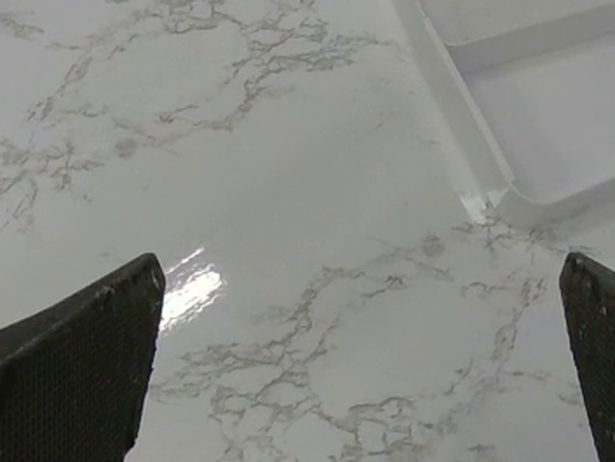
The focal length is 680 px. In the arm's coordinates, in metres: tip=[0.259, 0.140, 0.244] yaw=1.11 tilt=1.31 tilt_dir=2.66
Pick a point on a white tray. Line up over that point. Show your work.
White tray: pixel (608, 25)
Where the gripper would land: (339, 407)
Gap right in the picture ≈ 0.175 m
Gap up in the picture ≈ 0.237 m
Picture right, in the arm's axes = (cos(yaw), sin(yaw)) = (cos(1.11), sin(1.11)) = (0.445, 0.896)
Picture up, in the arm's axes = (-sin(yaw), cos(yaw)) = (-0.896, 0.445)
Move = gap right × picture right + gap up × picture up = 0.175 × (0.445, 0.896) + 0.237 × (-0.896, 0.445) = (-0.134, 0.262) m
Target = tip + move = (0.259, 0.140) + (-0.134, 0.262) = (0.125, 0.402) m
Length of the move = √((-0.134)² + 0.262²) = 0.294 m
Lined up before the move (within 0.02 m)? 0.294 ≥ 0.02, so no
